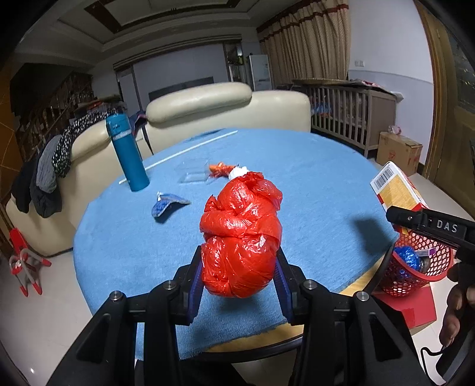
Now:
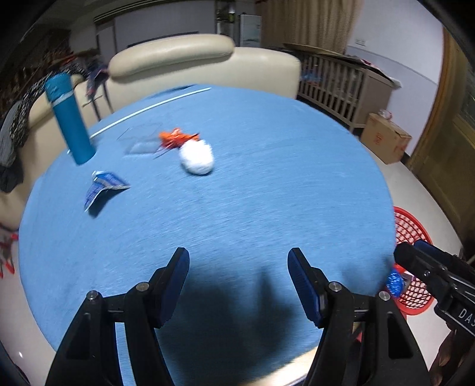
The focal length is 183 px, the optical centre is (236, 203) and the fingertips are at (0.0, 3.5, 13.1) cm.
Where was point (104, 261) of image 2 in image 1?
[175, 249]
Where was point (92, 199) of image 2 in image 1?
[162, 208]
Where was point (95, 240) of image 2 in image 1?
[165, 237]
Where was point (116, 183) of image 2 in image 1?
[180, 199]
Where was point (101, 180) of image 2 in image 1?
[167, 197]
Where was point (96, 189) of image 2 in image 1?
[164, 202]
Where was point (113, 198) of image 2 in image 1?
[178, 210]
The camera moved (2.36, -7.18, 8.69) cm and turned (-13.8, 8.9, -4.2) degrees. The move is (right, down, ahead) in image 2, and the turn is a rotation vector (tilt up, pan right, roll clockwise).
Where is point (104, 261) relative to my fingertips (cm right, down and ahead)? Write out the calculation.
Match in image 1: (175, 249)
Lens distortion: too large to triangulate
Depth by eye ~ 17.4 cm
Right of the camera ~ -16.4 cm
Down from the camera ~ 7.1 cm
Offset = (right, down, depth) - fingertips = (-16.4, 7.1, 17.4) - (0.0, 3.5, 13.1) = (-16.4, 3.6, 4.3) cm
Between the fingers? no
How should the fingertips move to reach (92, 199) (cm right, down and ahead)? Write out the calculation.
Match in image 1: (162, 208)
Lens distortion: large, but it has little effect on this depth
Corrected for the turn = (162, 208) rotated by (13.8, -8.9, 4.2) degrees = (125, 155)
Disparity in y = 155 - 199 = -44 px
Pixels from centre = 155 - 203 = -48 px
Depth = (focal length * move down - pixels from centre * move ahead) / disparity = (183 * (-7.18) - (-48) * 8.69) / (-44) = (-1313.94 - (-417.12)) / (-44) = -896.82 / (-44) = 20.4 cm
Right of the camera ~ -20.9 cm
Down from the camera ~ -0.7 cm
Offset = (right, down, depth) - fingertips = (-20.9, -0.7, 20.4) - (0.0, 3.5, 13.1) = (-20.9, -4.2, 7.3) cm
Between the fingers? no
